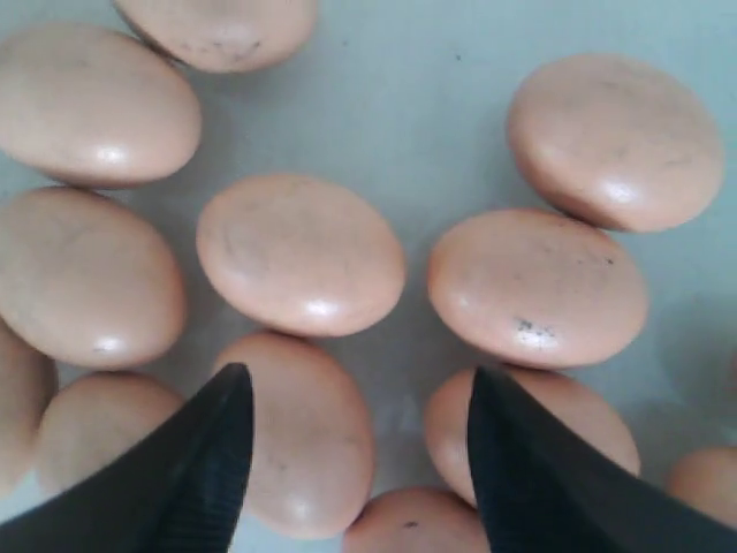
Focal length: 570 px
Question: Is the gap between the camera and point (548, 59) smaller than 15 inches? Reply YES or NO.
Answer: YES

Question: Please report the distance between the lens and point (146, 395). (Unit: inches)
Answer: 5.8

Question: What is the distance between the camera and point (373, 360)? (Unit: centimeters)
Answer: 18.4

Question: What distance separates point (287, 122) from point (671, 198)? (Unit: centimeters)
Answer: 11.4

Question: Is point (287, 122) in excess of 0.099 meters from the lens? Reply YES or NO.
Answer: YES

